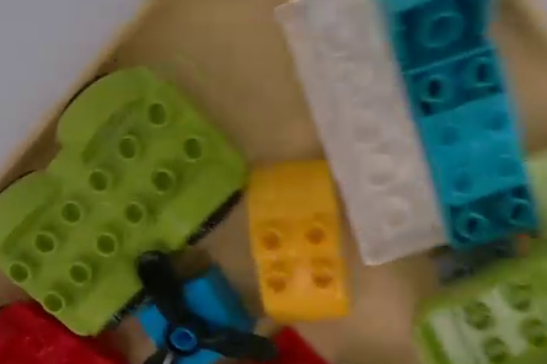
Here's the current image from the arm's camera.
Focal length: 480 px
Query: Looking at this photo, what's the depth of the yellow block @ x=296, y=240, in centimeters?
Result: Approximately 17.6 centimeters
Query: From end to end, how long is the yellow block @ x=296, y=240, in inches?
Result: Approximately 2.4 inches
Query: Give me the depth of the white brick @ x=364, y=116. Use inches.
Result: Approximately 6.8 inches
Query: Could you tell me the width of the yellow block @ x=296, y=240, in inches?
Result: Approximately 1.3 inches
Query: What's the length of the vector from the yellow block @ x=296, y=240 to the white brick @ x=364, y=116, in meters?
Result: Approximately 0.051 meters
